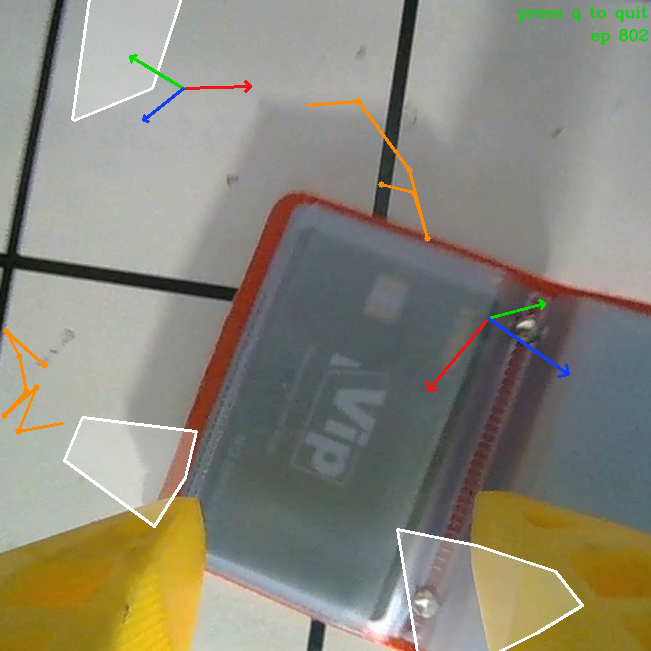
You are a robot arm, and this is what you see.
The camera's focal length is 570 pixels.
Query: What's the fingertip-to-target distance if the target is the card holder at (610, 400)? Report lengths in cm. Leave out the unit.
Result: 7.9
